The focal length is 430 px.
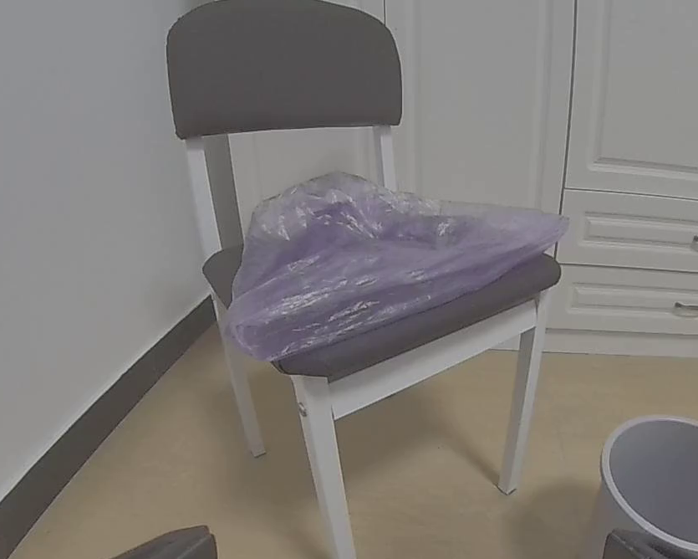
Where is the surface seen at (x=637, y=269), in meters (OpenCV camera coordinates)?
(0.699, -0.037, 0.918)

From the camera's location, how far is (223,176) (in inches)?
44.75

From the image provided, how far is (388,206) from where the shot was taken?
610mm

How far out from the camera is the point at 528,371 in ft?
1.897

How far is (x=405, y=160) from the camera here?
97.3cm

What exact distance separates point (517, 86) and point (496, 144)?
5.27 inches

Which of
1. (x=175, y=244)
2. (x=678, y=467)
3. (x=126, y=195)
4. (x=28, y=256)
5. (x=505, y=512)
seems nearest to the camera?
(x=678, y=467)

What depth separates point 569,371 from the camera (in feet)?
3.273

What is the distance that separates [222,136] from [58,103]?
0.413 m

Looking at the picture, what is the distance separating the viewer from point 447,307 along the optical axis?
41.7cm

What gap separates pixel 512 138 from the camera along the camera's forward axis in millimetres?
891

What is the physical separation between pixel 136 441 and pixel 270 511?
15.36 inches

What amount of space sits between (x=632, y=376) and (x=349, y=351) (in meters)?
0.940

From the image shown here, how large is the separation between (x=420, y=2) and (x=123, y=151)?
748 mm

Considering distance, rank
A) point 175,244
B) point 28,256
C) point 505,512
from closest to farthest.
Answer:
point 505,512, point 28,256, point 175,244

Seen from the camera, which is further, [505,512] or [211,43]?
[505,512]

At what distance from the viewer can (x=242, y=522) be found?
0.679 metres

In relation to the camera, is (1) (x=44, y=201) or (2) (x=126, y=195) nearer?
(1) (x=44, y=201)

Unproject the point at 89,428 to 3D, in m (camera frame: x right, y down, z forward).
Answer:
(-0.580, 0.313, 0.855)

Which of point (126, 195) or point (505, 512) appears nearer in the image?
point (505, 512)

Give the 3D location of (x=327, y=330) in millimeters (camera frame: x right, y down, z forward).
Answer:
(-18, 42, 358)

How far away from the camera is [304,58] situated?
0.641 meters

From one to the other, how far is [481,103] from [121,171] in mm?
838
